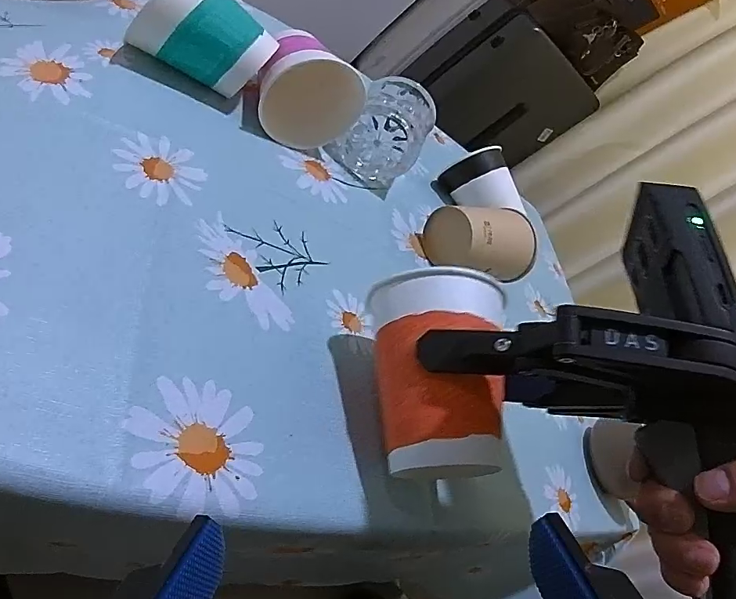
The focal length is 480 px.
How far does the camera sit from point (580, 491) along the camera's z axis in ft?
1.261

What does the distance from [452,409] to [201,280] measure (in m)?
0.132

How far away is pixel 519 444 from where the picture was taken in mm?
347

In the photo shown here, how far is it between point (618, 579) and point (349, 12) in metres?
1.728

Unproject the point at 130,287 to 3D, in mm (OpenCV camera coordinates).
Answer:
(-104, -9, 195)

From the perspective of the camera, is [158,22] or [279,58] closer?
[158,22]

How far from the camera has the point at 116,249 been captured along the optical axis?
19.9cm

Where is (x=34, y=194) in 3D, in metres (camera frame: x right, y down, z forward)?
(-0.152, -0.057, 0.182)

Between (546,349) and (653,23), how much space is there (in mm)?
1601

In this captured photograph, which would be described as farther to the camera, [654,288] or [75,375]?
[654,288]

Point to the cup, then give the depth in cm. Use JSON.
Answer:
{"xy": [441, 382], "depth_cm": 20.7}

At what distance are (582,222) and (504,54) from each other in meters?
0.494

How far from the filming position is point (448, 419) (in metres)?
0.201

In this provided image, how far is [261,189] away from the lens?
0.966 feet

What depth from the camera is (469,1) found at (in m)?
1.279

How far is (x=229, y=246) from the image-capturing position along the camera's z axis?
0.821 feet

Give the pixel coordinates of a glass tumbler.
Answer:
[387,132]

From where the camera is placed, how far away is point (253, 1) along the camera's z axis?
1.365 m

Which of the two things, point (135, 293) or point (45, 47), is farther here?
point (45, 47)
